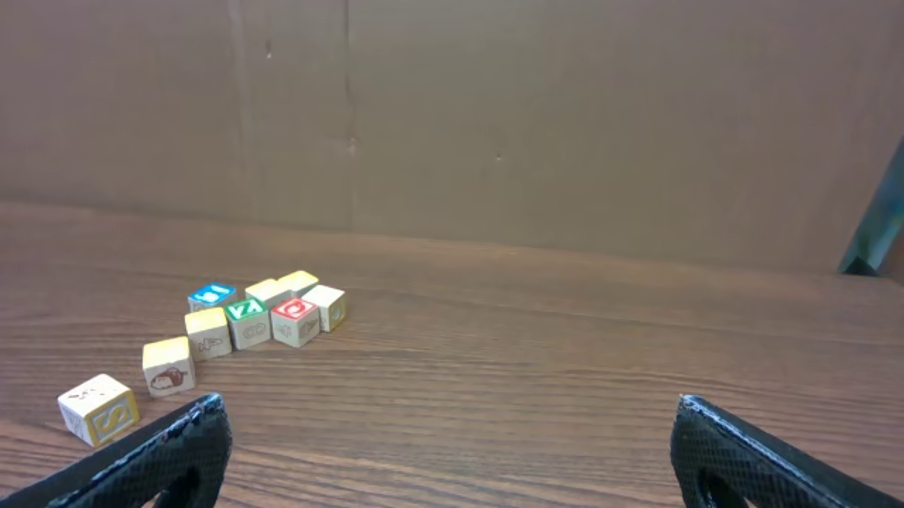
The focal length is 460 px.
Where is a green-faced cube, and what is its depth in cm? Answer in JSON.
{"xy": [246, 312], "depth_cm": 39.6}
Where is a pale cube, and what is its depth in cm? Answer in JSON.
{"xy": [205, 322], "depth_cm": 37.9}
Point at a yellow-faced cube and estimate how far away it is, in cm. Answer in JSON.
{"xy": [99, 408], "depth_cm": 29.3}
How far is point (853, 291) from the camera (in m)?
0.567
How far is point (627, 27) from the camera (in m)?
0.508
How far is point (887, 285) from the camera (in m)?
0.589
